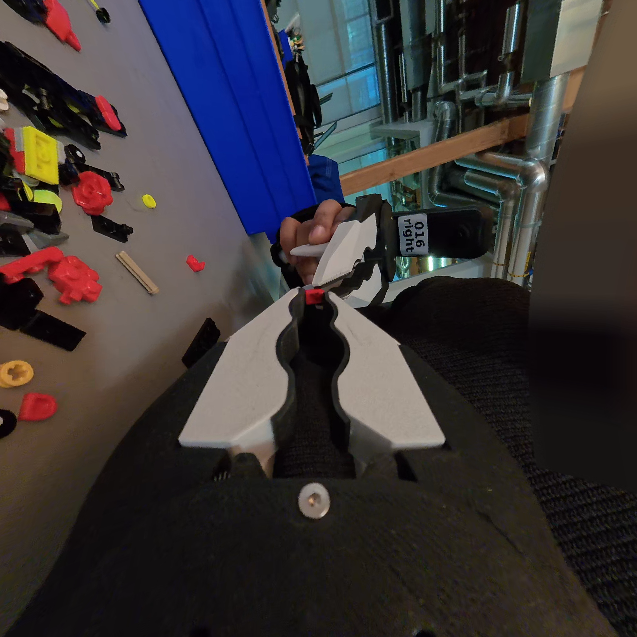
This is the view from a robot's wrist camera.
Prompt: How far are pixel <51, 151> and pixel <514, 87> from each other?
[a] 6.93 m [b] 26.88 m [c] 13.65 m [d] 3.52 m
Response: d

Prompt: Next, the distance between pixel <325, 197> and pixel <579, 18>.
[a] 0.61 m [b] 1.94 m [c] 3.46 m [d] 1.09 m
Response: b

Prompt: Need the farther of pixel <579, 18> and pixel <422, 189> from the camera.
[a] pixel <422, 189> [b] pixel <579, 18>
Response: a

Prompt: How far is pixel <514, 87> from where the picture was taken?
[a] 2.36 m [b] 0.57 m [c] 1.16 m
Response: a

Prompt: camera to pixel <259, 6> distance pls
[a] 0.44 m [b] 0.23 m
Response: b

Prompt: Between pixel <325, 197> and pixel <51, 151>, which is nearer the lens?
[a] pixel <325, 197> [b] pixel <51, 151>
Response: b

